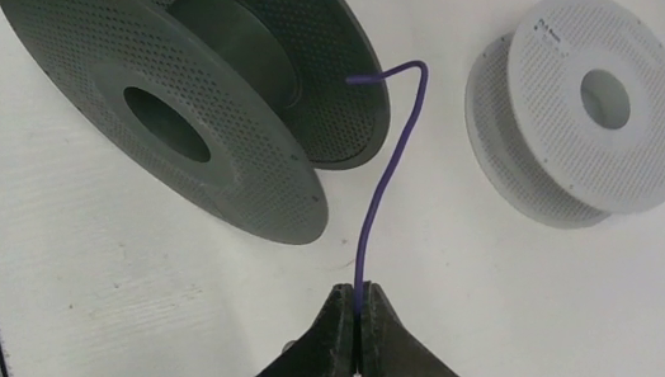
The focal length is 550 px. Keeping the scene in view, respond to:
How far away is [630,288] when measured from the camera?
493mm

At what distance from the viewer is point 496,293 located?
448mm

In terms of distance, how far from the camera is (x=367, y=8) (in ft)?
1.58

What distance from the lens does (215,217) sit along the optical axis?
0.39 m

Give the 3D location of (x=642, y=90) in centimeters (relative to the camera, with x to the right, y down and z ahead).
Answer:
(27.1, -8.5, 47.0)

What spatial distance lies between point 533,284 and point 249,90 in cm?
34.3

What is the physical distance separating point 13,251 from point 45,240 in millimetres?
19

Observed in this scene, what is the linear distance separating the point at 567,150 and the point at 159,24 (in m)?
0.33

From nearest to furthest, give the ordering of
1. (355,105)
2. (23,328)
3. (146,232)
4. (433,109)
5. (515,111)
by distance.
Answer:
(355,105) < (23,328) < (146,232) < (515,111) < (433,109)

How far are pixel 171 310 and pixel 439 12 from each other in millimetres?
346

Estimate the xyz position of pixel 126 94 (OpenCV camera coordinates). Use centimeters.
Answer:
(-9.8, -4.4, 27.2)

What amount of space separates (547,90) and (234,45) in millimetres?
277

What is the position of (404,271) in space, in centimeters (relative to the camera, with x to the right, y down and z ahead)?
(5.7, 6.5, 42.7)

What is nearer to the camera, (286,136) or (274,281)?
(286,136)

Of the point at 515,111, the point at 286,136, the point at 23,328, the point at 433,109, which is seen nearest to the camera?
the point at 286,136

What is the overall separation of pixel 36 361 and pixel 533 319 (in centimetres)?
37.2

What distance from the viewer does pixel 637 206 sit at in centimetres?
43.2

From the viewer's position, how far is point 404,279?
0.42 metres

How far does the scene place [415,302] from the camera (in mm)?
422

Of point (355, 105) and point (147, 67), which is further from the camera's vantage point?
point (355, 105)

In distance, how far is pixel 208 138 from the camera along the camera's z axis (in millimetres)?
255

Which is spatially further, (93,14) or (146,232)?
(146,232)

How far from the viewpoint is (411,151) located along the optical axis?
45.8cm
